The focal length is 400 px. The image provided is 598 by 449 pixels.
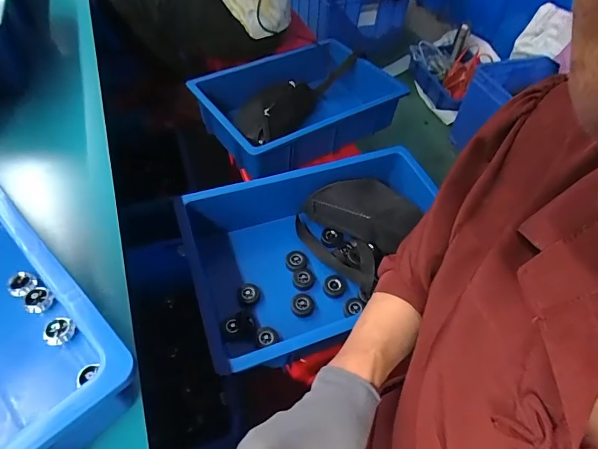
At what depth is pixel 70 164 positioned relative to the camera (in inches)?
25.36

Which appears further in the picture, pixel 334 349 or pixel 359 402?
pixel 334 349

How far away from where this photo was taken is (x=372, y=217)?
2.163ft

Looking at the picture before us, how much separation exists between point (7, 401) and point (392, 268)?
385 millimetres

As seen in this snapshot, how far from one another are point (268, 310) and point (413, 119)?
1.43 m

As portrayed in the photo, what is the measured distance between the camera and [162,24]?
3.035 ft

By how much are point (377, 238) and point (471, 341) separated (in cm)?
40.8

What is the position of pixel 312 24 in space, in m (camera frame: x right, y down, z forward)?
(0.069, -1.011, 1.999)

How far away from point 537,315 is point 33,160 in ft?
2.29

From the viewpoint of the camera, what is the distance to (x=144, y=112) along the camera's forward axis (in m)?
1.13

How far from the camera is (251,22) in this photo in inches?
40.11

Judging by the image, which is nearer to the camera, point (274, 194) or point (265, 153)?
point (274, 194)

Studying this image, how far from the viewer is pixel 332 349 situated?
62.6cm

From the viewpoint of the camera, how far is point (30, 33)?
633 millimetres

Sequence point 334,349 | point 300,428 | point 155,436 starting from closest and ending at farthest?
1. point 300,428
2. point 334,349
3. point 155,436

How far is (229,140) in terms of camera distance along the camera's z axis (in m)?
0.88

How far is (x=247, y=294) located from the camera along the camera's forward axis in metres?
0.66

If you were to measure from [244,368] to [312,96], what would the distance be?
0.73m

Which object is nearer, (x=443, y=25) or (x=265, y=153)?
(x=265, y=153)

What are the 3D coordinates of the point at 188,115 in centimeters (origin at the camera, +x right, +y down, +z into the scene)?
(-33.3, -32.8, 118.5)

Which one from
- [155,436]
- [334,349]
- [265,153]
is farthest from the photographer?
[155,436]

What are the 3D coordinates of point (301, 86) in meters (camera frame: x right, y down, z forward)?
(0.007, -0.353, 1.015)

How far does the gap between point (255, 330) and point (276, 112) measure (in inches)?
20.51
